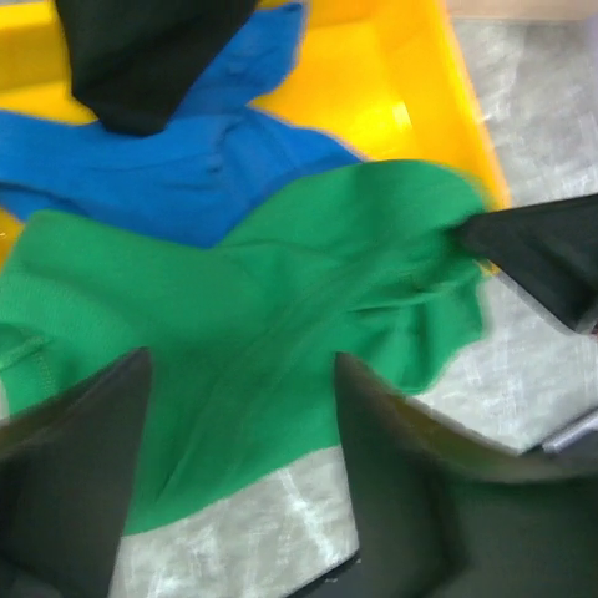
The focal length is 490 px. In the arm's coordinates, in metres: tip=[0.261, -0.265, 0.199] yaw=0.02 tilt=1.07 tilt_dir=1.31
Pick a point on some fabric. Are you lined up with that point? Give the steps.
Fabric: at (350, 264)
Spot straight below the gripper: (124, 360)
Offset right in the picture ≈ 0.100 m
Offset up in the picture ≈ 0.054 m
Picture right, in the arm's axes = (cos(yaw), sin(yaw)) = (cos(0.02), sin(0.02)) = (1.000, 0.020)
Picture up, in the arm's axes = (-sin(yaw), cos(yaw)) = (-0.020, 1.000)
Move = offset right × picture right + offset up × picture up = 0.100 × (1.000, 0.020) + 0.054 × (-0.020, 1.000) = (0.099, 0.056) m
New position = tip + move = (0.261, -0.265) + (0.099, 0.056) = (0.360, -0.209) m
Distance to move = √(0.099² + 0.056²) = 0.114 m
Lined up (within 0.02 m)? 0.114 ≥ 0.02, so no
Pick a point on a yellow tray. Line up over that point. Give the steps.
Yellow tray: at (378, 80)
Spot straight below the gripper: (124, 360)
Offset right in the picture ≈ 0.199 m
Offset up in the picture ≈ 0.241 m
Picture right, in the arm's axes = (cos(yaw), sin(yaw)) = (cos(0.02), sin(0.02)) = (1.000, 0.020)
Picture up, in the arm's axes = (-sin(yaw), cos(yaw)) = (-0.020, 1.000)
Move = offset right × picture right + offset up × picture up = 0.199 × (1.000, 0.020) + 0.241 × (-0.020, 1.000) = (0.194, 0.245) m
New position = tip + move = (0.261, -0.265) + (0.194, 0.245) = (0.455, -0.020) m
Distance to move = √(0.194² + 0.245²) = 0.313 m
Already lined up (within 0.02 m)? 0.313 ≥ 0.02, so no
